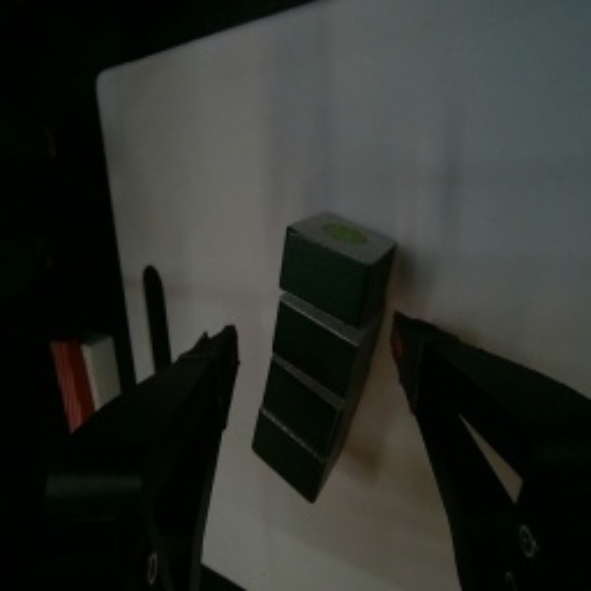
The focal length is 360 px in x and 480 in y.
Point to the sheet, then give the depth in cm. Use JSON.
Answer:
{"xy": [349, 116], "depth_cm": 16.4}

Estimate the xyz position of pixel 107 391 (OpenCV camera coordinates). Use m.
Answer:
(-0.160, 0.061, 0.308)

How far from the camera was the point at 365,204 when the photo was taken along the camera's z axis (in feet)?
0.551

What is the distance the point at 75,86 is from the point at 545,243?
0.308 m

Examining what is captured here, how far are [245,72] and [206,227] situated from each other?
0.072 metres

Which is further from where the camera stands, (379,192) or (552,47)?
(379,192)

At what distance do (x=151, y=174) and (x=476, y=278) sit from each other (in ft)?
0.664

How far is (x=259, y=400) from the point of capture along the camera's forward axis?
22.9 centimetres

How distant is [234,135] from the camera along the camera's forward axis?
0.200 meters

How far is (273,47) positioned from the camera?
0.581ft

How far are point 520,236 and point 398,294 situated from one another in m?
0.052

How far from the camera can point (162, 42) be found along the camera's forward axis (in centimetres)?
21.5

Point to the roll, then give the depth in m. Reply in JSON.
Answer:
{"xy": [322, 393], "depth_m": 0.161}

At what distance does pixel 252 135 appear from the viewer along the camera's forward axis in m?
0.193

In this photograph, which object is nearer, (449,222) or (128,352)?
(449,222)

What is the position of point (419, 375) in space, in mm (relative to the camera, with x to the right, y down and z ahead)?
(42, 20, 123)

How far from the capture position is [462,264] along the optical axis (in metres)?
0.151

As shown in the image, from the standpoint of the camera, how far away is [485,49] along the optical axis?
13.2 centimetres

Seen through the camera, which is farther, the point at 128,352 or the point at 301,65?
the point at 128,352
